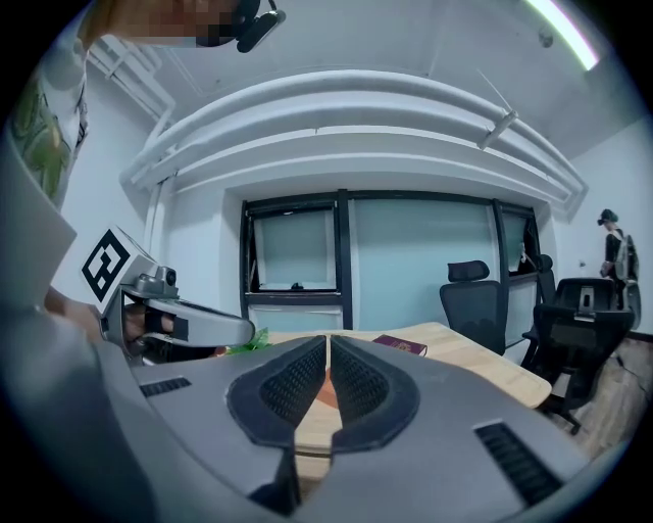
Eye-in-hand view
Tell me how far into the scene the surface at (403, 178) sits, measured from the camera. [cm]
Approximately 104.2 centimetres
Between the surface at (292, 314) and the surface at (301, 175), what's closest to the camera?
The surface at (301, 175)
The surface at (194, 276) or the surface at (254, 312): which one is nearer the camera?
The surface at (194, 276)
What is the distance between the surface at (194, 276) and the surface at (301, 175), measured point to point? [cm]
Approximately 116.3 centimetres
